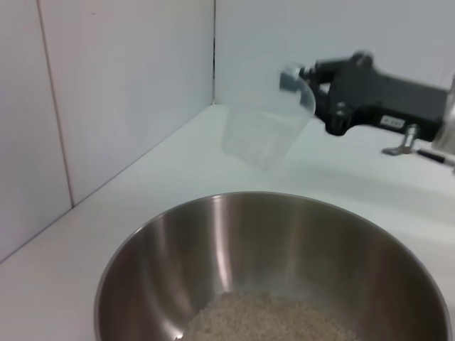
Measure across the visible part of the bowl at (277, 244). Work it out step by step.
Actual size ~ 22.0 cm
Opposite edges: (107, 266), (423, 266)
Size in pixels = 423 - 107 = 316 px
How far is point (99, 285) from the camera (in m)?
0.281
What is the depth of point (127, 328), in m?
0.305
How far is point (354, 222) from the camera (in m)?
0.360
